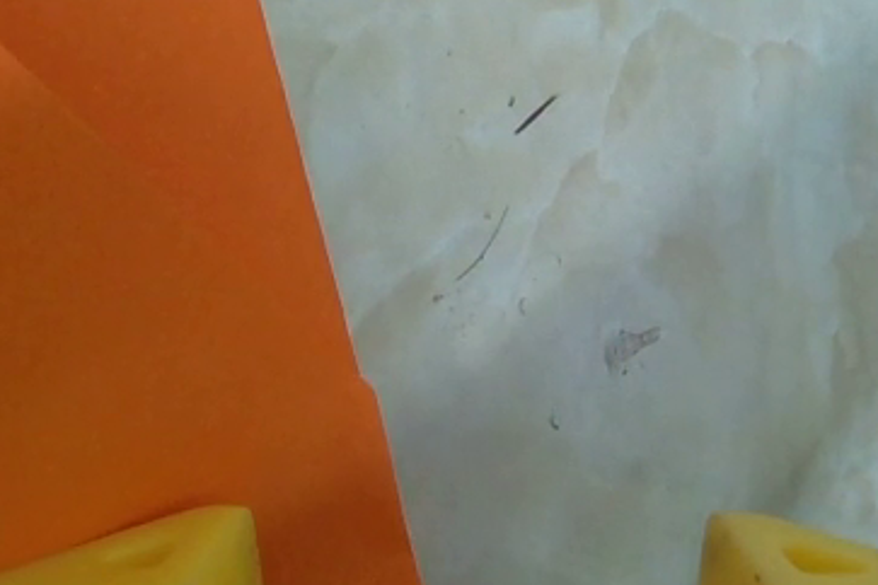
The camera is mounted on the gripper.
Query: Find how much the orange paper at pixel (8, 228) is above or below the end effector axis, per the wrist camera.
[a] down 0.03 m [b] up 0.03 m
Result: [b]
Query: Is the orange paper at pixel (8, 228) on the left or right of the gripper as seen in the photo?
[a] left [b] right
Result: [a]
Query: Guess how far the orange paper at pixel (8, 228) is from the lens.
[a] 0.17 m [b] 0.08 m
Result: [b]
